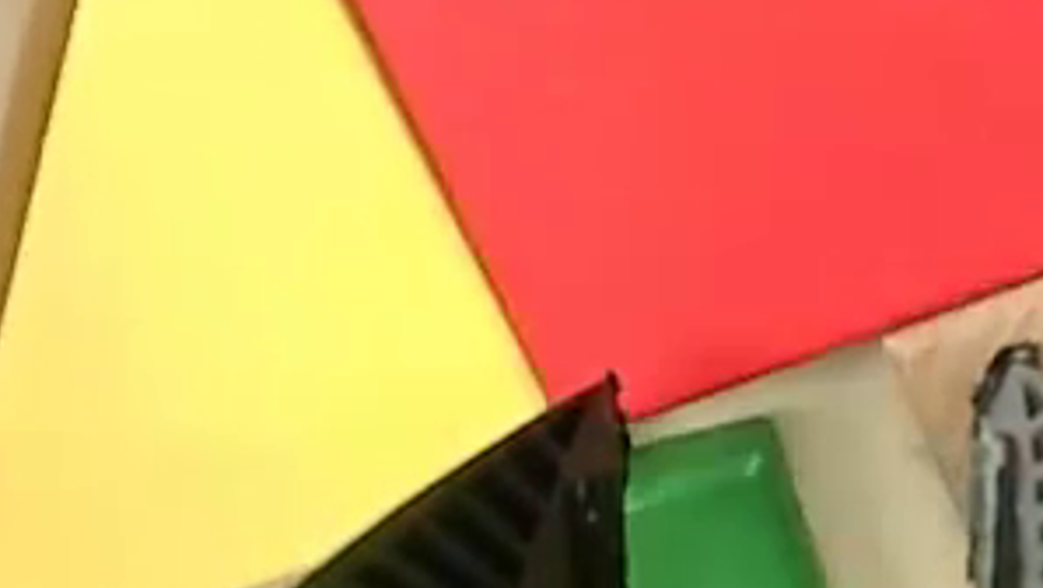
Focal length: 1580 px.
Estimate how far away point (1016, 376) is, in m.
0.119
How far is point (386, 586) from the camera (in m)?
0.101
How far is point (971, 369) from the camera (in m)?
0.127
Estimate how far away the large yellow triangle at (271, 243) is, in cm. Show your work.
True size ≈ 3.8 cm
Edge pixels: (33, 186), (492, 296)
Size in pixels = sqrt((492 - 33)^2 + (296 - 186)^2) = 472 px
Distance = focal length * true size / size in pixels = 1580 * 3.8 / 472 = 12.7 cm
